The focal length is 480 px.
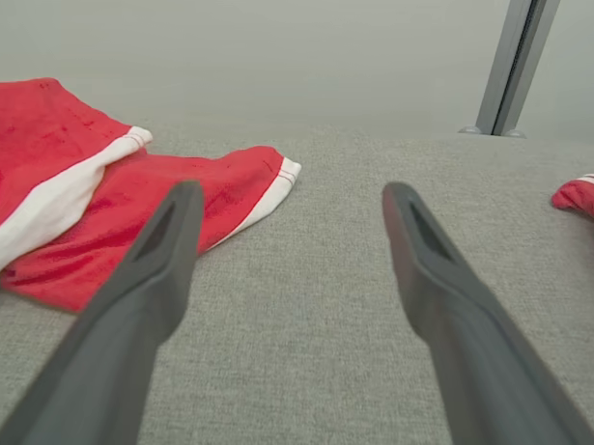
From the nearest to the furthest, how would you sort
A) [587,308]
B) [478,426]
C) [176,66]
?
[478,426] → [587,308] → [176,66]

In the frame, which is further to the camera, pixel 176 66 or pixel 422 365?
pixel 176 66

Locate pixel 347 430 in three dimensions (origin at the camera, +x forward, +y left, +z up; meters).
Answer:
(0.199, -0.020, -0.083)

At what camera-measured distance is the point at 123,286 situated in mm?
78

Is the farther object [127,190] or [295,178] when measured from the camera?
[295,178]

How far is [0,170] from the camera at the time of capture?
0.26 m

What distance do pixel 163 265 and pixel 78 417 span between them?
0.03 m

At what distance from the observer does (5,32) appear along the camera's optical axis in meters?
0.69

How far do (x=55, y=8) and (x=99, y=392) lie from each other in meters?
0.75

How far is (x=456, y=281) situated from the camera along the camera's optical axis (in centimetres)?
7.8

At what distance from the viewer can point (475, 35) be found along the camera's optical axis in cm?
64.2

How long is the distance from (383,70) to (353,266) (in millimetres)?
492

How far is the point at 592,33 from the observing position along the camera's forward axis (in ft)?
2.06

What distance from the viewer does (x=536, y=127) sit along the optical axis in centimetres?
71.8

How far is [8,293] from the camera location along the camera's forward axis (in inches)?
9.64

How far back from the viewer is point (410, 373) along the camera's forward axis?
0.721 ft

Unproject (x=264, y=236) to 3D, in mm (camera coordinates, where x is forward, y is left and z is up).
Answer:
(287, 20, -9)

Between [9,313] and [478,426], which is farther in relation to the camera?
[9,313]

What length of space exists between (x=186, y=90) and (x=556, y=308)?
617 millimetres

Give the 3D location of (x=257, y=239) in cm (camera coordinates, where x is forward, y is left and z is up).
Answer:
(28.3, 2.3, -1.0)

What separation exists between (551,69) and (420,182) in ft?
1.54

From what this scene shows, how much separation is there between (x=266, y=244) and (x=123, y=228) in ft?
0.26

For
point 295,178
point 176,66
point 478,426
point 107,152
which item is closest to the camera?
point 478,426
